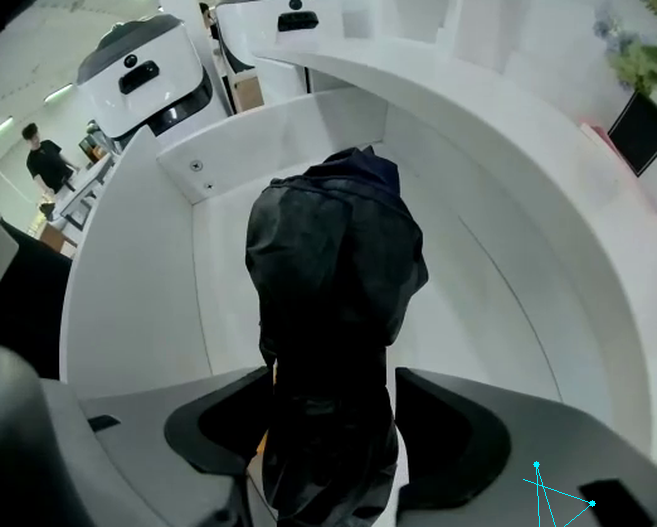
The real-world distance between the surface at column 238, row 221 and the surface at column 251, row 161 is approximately 8.1 centimetres.
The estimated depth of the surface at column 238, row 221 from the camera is 21.7 centimetres.
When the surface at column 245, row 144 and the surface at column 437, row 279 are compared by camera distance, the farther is the surface at column 245, row 144.
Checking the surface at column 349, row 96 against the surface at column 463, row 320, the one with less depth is the surface at column 463, row 320.
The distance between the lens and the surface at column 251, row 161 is 22.0 centimetres.
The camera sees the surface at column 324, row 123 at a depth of 20.9 centimetres.
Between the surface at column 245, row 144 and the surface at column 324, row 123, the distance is 9.9 centimetres.
